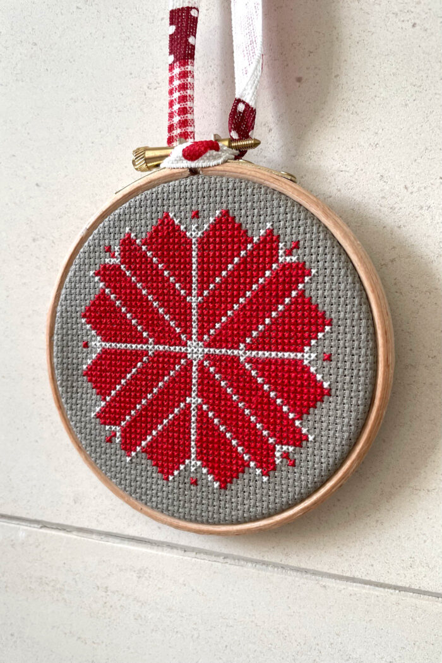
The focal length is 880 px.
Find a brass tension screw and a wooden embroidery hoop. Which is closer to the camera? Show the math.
Brass tension screw: at (160, 154), depth: about 27.5 cm
Wooden embroidery hoop: at (377, 320), depth: about 24.7 cm
Depths: 24.7 < 27.5
Closer: wooden embroidery hoop
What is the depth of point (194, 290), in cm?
26.9
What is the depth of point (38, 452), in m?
0.319
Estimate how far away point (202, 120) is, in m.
0.289
